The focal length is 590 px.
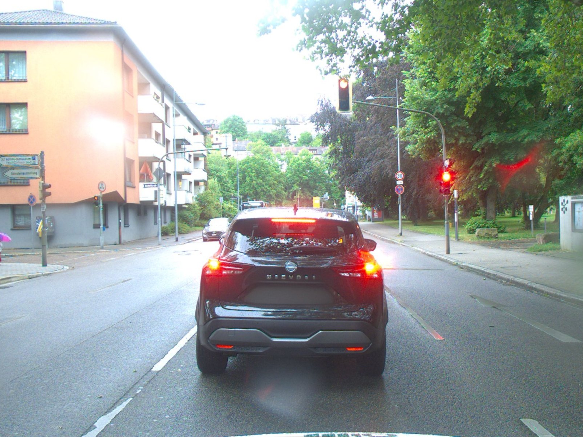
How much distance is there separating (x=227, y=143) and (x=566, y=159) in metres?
18.9

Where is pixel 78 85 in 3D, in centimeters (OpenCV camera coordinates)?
(-1202, -717, 3377)

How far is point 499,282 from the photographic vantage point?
14004 millimetres

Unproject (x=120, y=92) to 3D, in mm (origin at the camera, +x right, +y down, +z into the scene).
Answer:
(-10010, -7041, 35014)

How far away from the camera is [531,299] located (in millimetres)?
10944

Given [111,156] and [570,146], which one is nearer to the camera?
[570,146]

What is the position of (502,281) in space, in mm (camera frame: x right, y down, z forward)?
(5176, 1483, 14238)

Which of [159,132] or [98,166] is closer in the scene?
[98,166]

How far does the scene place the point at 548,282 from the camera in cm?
1273

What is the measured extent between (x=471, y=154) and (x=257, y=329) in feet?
102

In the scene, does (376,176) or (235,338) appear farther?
(376,176)

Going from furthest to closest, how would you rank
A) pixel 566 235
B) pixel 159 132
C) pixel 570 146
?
pixel 159 132 → pixel 570 146 → pixel 566 235

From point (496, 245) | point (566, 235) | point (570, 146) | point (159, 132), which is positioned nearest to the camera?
point (566, 235)

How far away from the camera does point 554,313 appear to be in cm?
947

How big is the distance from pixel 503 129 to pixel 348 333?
101 feet

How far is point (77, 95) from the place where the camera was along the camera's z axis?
33.8m

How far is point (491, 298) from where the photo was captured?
11.3 meters

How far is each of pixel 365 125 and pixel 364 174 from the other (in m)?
6.38

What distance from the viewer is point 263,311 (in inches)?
203

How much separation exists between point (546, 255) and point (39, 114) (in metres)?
27.7

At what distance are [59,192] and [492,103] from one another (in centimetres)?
2457

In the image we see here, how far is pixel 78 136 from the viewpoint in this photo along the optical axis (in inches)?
1331

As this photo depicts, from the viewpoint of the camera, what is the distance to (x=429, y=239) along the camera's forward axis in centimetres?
3251
